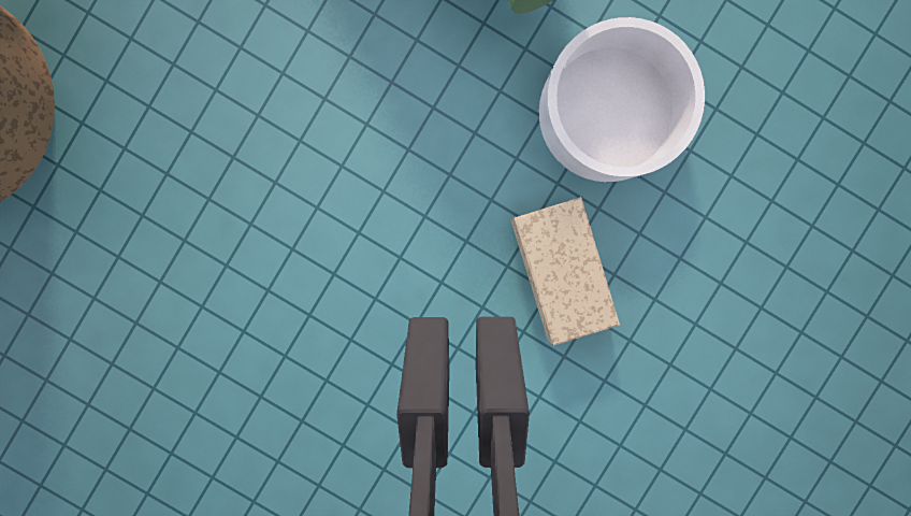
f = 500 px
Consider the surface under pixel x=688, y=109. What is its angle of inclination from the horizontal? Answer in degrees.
89
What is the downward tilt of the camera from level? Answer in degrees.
88
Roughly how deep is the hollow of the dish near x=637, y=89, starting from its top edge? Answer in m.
0.018
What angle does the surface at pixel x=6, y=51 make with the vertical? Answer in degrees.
0
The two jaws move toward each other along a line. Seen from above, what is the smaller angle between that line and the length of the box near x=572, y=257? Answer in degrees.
73
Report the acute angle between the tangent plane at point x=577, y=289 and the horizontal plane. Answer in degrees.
0
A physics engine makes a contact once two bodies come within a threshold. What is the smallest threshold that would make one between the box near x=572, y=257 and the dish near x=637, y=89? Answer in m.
0.009
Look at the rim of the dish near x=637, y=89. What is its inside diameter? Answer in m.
0.050
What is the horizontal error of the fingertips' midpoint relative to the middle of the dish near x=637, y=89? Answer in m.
0.098
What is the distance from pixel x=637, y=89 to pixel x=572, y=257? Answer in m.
0.072
